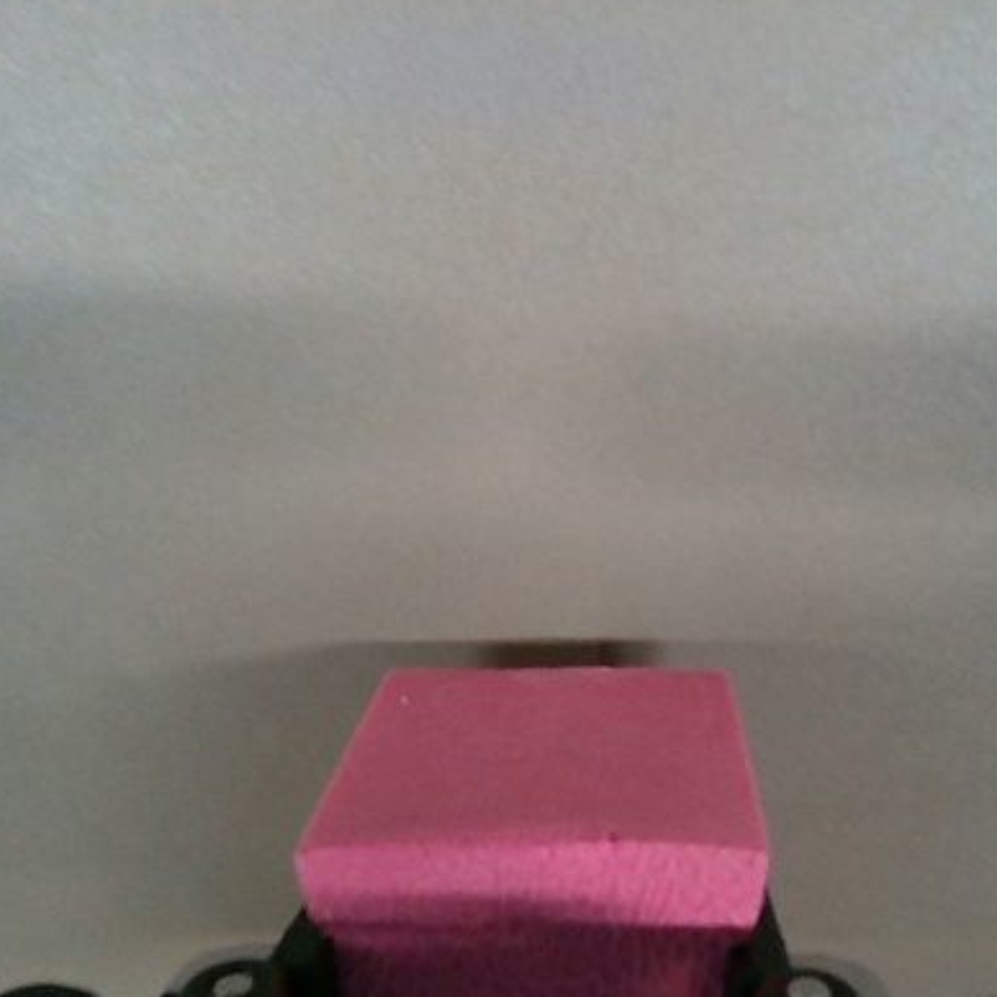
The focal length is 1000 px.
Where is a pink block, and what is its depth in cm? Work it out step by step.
Location: (535, 841)
Edge pixels: (312, 914), (756, 914)
Span in the image = 756 - 312 = 444 px
Physical span ≈ 5.9 cm
Depth = focal length × physical span / span in the image = 1000 × 5.9 / 444 = 13.3 cm
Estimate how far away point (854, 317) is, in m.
0.184
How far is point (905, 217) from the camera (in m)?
0.179
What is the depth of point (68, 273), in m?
0.177
